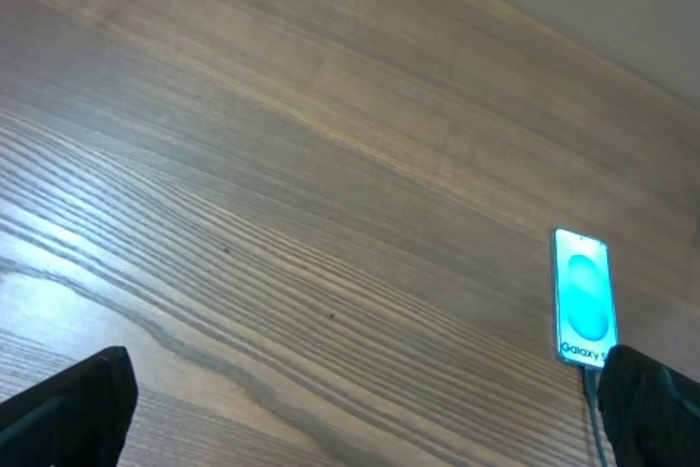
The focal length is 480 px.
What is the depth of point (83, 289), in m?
0.35
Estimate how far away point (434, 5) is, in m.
0.65
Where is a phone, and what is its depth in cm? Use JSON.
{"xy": [584, 304], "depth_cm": 48.8}
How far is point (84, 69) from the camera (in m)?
0.43
